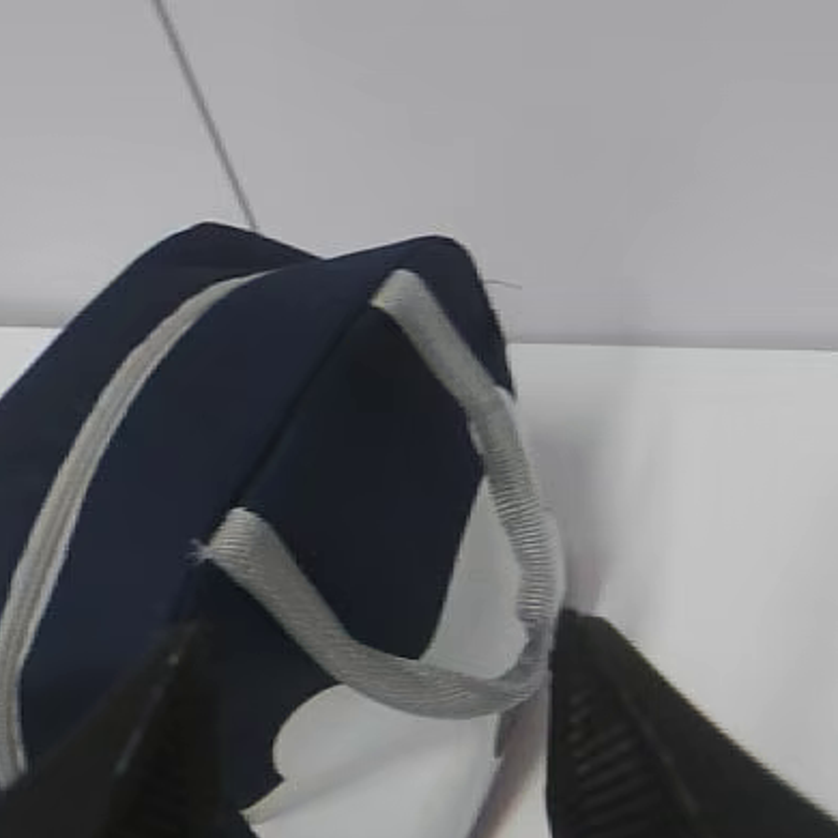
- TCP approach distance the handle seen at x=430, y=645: 196 mm.
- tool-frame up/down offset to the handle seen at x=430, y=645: 124 mm down.
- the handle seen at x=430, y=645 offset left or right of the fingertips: 20 mm right.
